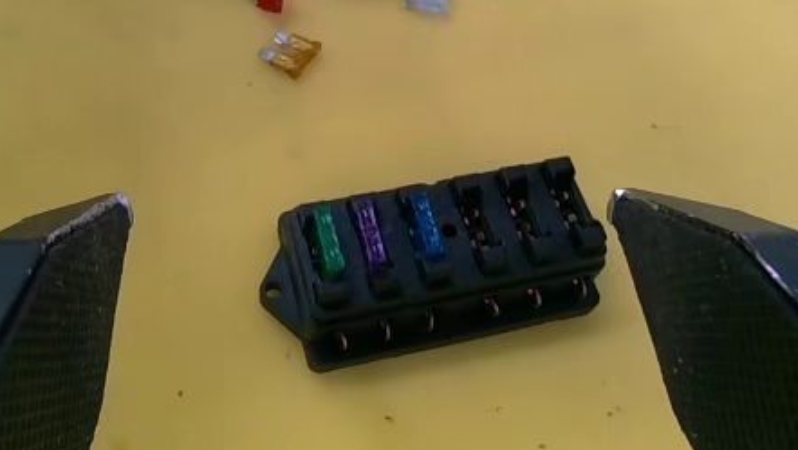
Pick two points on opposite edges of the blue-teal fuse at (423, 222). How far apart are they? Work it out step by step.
Physical size ≈ 2.1 cm
Endpoints: (413, 194), (436, 259)
Size in the image = sqrt((436 - 413)^2 + (259 - 194)^2) = 69 px
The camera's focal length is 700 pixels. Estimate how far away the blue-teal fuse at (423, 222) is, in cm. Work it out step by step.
Distance = focal length * physical size / size in the image = 700 * 2.1 / 69 = 21.3 cm
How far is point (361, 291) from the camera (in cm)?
19.4
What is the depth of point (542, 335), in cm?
21.6
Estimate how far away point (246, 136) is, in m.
0.25
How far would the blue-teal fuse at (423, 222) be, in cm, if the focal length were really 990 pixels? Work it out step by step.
Distance = focal length * physical size / size in the image = 990 * 2.1 / 69 = 30.1 cm
